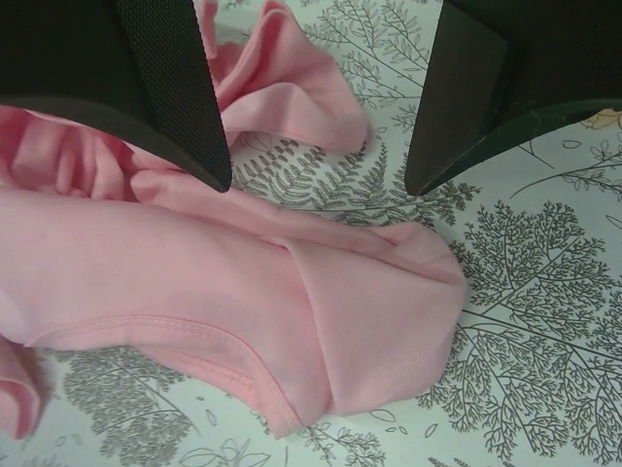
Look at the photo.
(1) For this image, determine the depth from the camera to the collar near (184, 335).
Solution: 16.6 cm
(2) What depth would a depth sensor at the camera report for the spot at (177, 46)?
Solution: 9.3 cm
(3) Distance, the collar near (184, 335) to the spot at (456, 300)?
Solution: 11.6 cm
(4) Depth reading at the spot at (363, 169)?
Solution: 19.6 cm
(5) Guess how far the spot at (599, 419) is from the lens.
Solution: 14.5 cm
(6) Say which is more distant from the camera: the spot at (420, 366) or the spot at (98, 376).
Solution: the spot at (98, 376)
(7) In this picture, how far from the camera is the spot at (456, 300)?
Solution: 15.3 cm
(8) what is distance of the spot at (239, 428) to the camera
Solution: 18.7 cm
